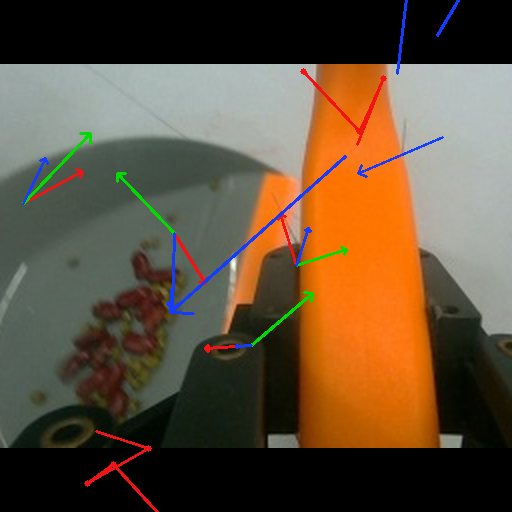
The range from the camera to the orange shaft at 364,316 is 7.5cm.
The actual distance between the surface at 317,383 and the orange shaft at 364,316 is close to 1.4cm.
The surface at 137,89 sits 29.4cm from the camera.
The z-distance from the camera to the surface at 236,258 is 21.0cm.
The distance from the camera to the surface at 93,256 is 23.1cm.
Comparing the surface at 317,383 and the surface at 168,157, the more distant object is the surface at 168,157.
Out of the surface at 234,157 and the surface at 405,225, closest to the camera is the surface at 405,225.
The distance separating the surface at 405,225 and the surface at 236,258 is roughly 13.3cm.
